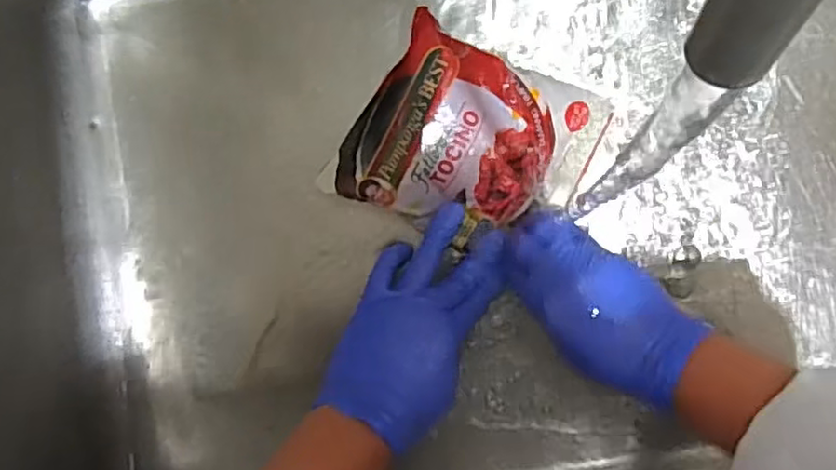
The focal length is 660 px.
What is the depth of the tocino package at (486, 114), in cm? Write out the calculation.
Edge pixels: (374, 95), (574, 196)
True span: about 15.5 cm
Span in pixels = sqrt((574 - 374)^2 + (196 - 95)^2) = 224 px
Depth = focal length * true span / span in pixels = 660 * 15.5 / 224 = 45.7 cm
